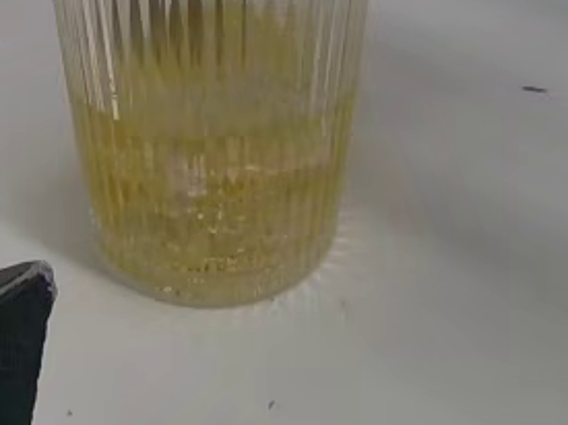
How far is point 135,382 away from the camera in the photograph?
0.19 metres

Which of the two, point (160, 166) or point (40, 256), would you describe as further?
point (40, 256)

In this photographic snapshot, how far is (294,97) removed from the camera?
16.5 cm

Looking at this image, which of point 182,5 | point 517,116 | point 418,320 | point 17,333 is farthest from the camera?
point 517,116

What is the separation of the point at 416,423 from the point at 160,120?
0.09m

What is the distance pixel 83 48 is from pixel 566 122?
0.16 meters

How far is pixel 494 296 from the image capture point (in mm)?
207

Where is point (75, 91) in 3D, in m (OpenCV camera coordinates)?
(-0.045, -0.026, 0.171)

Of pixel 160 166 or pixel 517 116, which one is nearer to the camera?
pixel 160 166

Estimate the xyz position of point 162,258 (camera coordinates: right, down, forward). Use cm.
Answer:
(-2.9, 1.1, 18.8)

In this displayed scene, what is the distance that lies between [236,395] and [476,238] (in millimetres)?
80

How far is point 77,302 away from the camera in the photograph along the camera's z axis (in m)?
0.20

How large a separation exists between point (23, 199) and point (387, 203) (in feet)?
0.34

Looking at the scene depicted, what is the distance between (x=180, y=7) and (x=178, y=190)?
0.04 meters

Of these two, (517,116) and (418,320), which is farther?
(517,116)

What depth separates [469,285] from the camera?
209 mm

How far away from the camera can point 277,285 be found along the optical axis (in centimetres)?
20.3

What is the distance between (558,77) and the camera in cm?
27.4

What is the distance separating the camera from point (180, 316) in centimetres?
19.9

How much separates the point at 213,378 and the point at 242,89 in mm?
70

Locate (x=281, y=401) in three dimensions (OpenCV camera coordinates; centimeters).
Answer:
(-0.1, 4.2, 18.4)

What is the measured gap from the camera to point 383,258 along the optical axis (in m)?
0.21

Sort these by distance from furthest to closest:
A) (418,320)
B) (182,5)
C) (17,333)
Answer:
1. (418,320)
2. (182,5)
3. (17,333)
